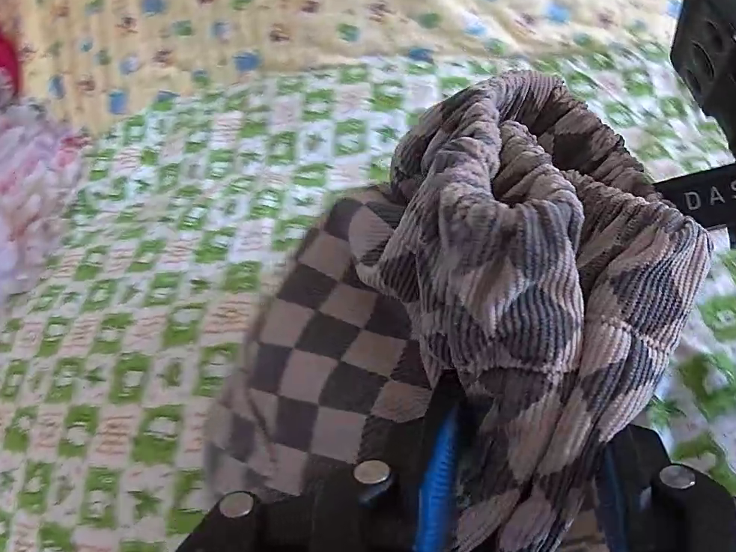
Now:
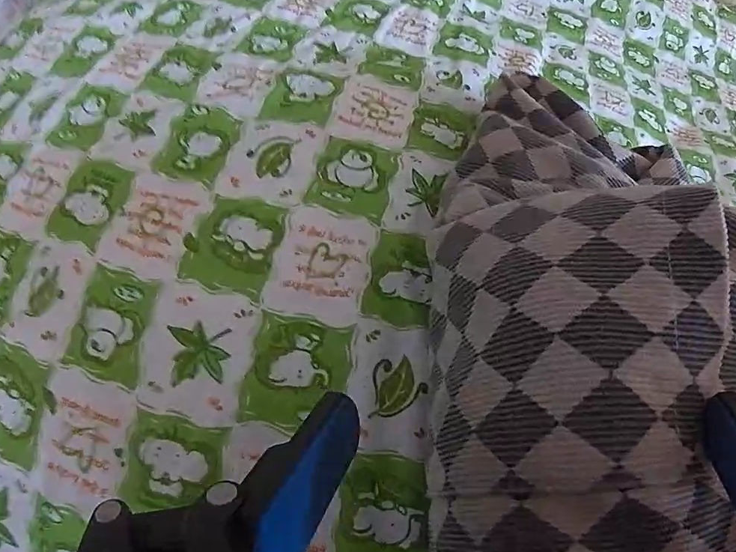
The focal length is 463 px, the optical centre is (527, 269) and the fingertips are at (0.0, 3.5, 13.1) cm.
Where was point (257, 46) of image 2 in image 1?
[155, 298]
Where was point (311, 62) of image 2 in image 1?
[189, 297]
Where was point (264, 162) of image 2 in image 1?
[167, 378]
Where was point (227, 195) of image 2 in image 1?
[150, 406]
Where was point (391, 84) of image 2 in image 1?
[239, 292]
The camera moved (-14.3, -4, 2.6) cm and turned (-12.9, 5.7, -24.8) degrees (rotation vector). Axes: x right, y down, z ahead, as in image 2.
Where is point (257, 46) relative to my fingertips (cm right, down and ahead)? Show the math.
In image 1: (155, 298)
Lens distortion: too large to triangulate
Depth ≈ 21.4 cm
Right of the camera ≈ -15.8 cm
Down from the camera ≈ -13.0 cm
From the fingertips = (right, down, depth) - fingertips = (-15.8, -13.0, 21.4) - (0.0, 3.5, 13.1) = (-15.8, -16.5, 8.3) cm
Between the fingers? no
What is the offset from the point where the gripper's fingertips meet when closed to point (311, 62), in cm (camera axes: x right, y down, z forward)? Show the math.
In image 1: (189, 297)
Lens distortion: too large to triangulate
Depth ≈ 22.5 cm
Right of the camera ≈ -12.4 cm
Down from the camera ≈ -11.8 cm
From the fingertips = (right, down, depth) - fingertips = (-12.4, -11.8, 22.5) - (0.0, 3.5, 13.1) = (-12.4, -15.3, 9.4) cm
Between the fingers? no
